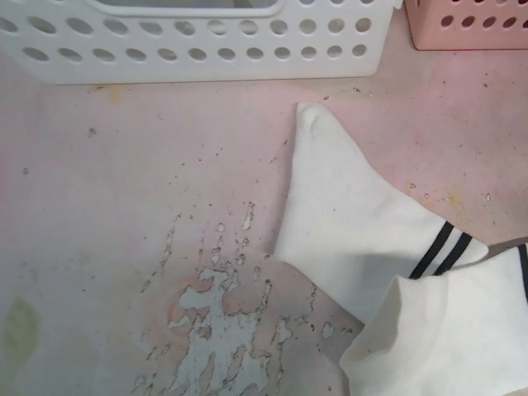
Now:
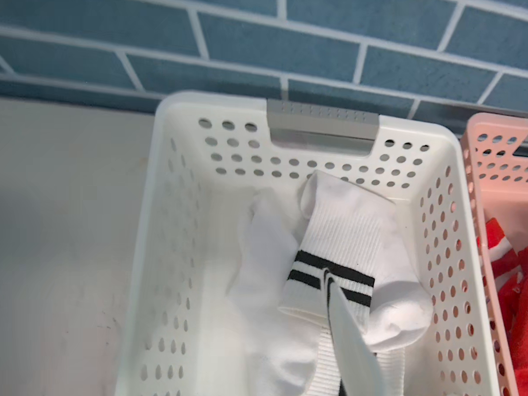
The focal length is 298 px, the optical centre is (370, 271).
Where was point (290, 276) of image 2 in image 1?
out of view
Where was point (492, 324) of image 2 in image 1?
out of view
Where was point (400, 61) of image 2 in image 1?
out of view
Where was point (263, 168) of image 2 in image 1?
out of view
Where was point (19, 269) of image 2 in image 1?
out of view
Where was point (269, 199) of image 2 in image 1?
out of view
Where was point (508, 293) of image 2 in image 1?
out of view
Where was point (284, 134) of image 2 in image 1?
out of view
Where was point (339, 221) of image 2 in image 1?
out of view
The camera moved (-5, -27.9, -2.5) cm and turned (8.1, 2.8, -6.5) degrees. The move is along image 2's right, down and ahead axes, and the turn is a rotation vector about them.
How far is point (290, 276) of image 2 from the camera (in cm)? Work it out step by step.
In image 1: out of view, so can't triangulate
Estimated depth ≈ 24.6 cm
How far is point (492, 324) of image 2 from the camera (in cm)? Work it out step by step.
In image 1: out of view, so can't triangulate
Estimated depth ≈ 21.1 cm
